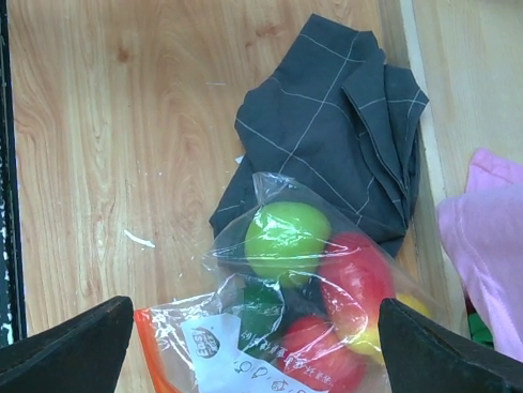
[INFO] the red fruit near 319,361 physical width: 4 cm
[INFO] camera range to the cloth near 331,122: 43 cm
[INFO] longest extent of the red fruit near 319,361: 7 cm
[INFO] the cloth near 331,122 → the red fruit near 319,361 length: 25 cm
